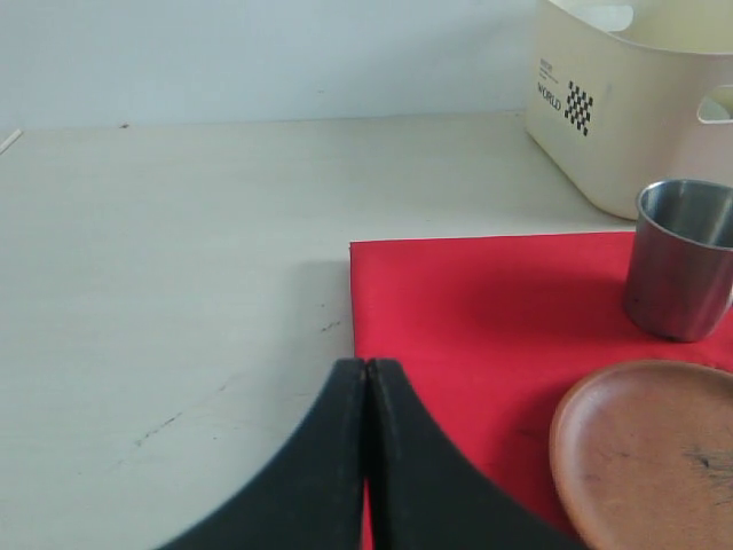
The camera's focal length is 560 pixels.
Taking the surface at (126,252) as the reference, the surface at (60,71) is farther away by 6.3 in.
Of the two, the surface at (423,128) and the surface at (131,362), the farther is the surface at (423,128).
In the depth comparison of the surface at (647,158) and the surface at (196,435), the closer one is the surface at (196,435).
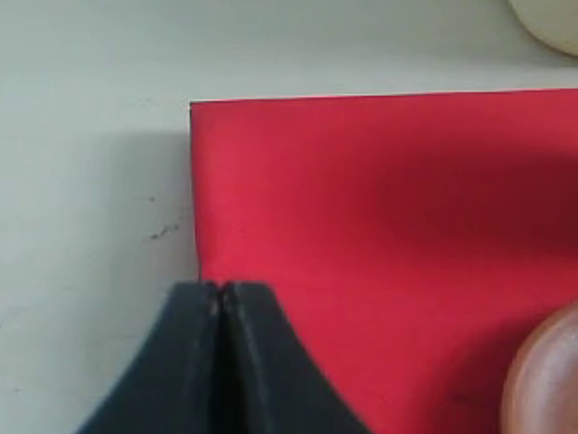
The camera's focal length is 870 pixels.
In the depth comparison of the surface at (541,114) and the surface at (13,351), the closer one is the surface at (13,351).
